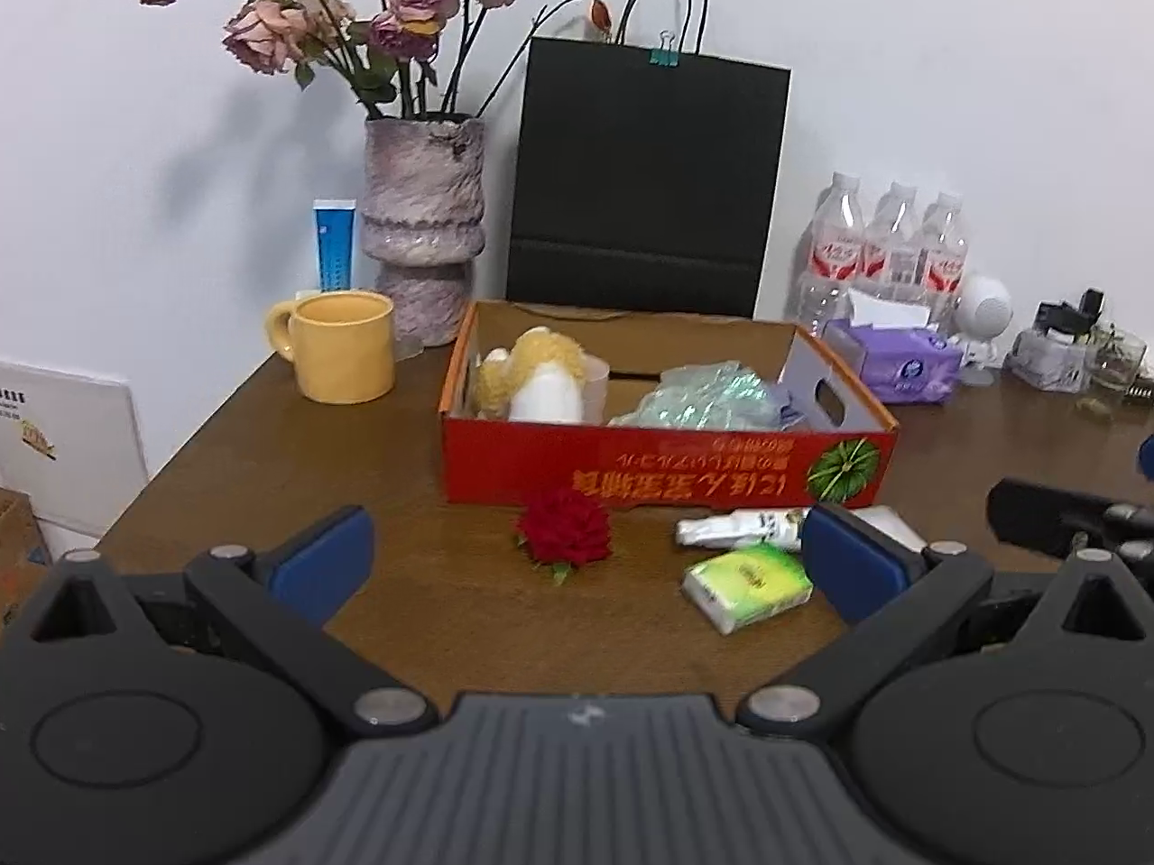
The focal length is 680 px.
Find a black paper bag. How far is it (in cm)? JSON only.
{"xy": [646, 181], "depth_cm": 63.3}
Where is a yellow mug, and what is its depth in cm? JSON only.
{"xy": [344, 357], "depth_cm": 55.4}
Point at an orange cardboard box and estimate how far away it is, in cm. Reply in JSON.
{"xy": [669, 474], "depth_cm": 45.5}
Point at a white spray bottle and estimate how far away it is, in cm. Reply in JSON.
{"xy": [739, 530], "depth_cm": 41.6}
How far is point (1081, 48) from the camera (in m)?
0.669
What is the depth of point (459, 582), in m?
0.381
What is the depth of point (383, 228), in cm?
64.6
